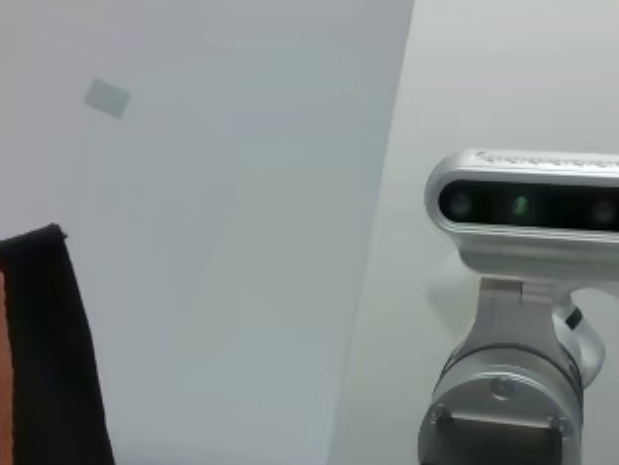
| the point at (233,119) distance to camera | 32 inches. |
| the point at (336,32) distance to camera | 32 inches. |
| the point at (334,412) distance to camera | 32 inches. |
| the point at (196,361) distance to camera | 33 inches. |
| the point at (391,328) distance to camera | 67 inches. |
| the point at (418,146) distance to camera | 66 inches. |
